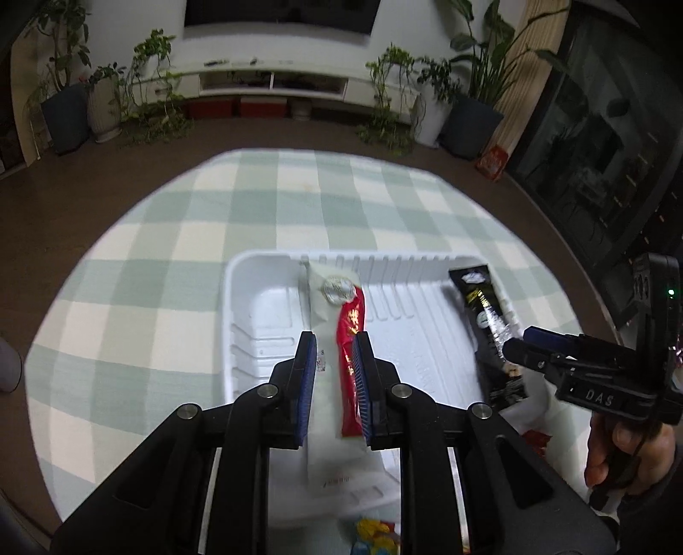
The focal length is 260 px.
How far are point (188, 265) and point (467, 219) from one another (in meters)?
0.387

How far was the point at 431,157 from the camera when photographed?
68.22 inches

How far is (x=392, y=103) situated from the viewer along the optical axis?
154.3 cm

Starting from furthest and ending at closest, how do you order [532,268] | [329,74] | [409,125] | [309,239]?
1. [409,125]
2. [329,74]
3. [532,268]
4. [309,239]

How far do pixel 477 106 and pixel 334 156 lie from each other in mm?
1884

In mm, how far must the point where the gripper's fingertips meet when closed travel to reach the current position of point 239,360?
70

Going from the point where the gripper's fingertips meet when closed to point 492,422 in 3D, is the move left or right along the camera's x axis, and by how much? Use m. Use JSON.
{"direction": "right", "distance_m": 0.045}

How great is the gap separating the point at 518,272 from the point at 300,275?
31.7cm

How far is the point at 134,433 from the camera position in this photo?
4.78 inches

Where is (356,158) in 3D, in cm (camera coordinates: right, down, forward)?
(3.5, -18.2, 39.1)

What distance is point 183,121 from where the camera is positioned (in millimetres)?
1354

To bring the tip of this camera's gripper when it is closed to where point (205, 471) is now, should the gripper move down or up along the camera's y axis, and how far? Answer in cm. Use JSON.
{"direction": "down", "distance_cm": 2.0}

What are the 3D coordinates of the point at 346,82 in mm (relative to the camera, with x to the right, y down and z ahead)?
(83, -1263, 1414)

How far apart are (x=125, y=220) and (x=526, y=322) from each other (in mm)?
504

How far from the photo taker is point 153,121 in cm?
125.2

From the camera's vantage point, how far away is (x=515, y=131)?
68.26 inches

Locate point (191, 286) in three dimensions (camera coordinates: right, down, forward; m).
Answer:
(-0.126, 0.012, 0.209)

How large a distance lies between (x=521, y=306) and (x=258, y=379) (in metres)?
0.319

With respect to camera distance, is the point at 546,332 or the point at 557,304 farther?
the point at 557,304

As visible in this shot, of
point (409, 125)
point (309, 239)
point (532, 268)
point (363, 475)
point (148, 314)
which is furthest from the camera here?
point (409, 125)

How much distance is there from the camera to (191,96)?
4.134 feet

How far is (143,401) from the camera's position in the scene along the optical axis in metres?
0.139

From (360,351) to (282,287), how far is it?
14.0 centimetres

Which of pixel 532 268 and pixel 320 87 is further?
pixel 320 87

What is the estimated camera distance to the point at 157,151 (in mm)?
1180

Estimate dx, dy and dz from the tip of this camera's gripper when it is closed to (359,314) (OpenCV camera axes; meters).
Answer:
(0.017, -0.006, 0.049)

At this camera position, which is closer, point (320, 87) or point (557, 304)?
point (557, 304)
